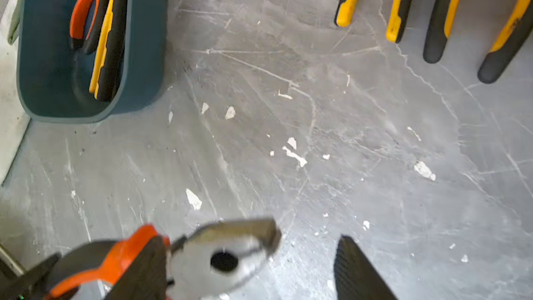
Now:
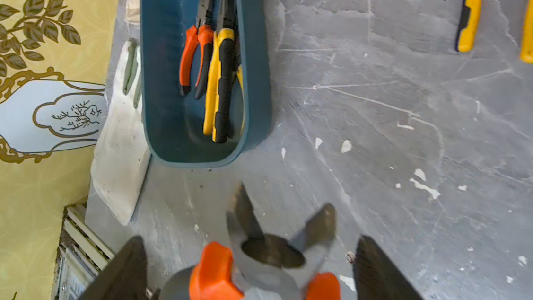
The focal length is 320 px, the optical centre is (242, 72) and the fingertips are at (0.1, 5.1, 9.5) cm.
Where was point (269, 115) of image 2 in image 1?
[160, 77]
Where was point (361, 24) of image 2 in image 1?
out of view
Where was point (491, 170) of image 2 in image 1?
[351, 141]
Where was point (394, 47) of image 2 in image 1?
[284, 17]
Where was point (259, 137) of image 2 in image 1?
[147, 99]
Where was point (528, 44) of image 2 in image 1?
[392, 23]
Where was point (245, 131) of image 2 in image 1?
[122, 88]
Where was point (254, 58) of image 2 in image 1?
[146, 12]
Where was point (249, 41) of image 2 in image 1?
out of view
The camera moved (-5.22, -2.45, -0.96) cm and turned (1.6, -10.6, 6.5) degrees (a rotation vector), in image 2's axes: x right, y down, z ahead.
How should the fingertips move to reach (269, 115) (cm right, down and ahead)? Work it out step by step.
Match in image 1: (160, 77)
Lens distortion: small
Corrected for the turn = (160, 77) rotated by (-1.6, 10.6, -6.5) degrees = (222, 91)
Parallax in x = 222 - 269 = -47 px
Pixels from centre = 222 - 242 = -20 px
Depth = (focal length * move right - pixels from centre * move ahead) / parallax = (320 * (-5.22) - (-20) * (-0.96)) / (-47) = (-1670.4 - 19.2) / (-47) = -1689.6 / (-47) = 35.9 cm
Right of the camera ≈ 3.0 cm
Down from the camera ≈ 4.5 cm
Offset = (right, down, depth) - fingertips = (3.0, 4.5, 35.9) - (0.1, 5.1, 9.5) = (2.9, -0.6, 26.4) cm
Between the fingers? no
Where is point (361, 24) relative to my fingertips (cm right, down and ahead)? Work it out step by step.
Match in image 1: out of view, so can't triangulate
Depth by eye ≈ 31.1 cm
Right of the camera ≈ 11.5 cm
Down from the camera ≈ -4.3 cm
Offset = (right, down, depth) - fingertips = (11.5, -4.3, 31.1) - (0.1, 5.1, 9.5) = (11.4, -9.4, 21.6) cm
Between the fingers? no
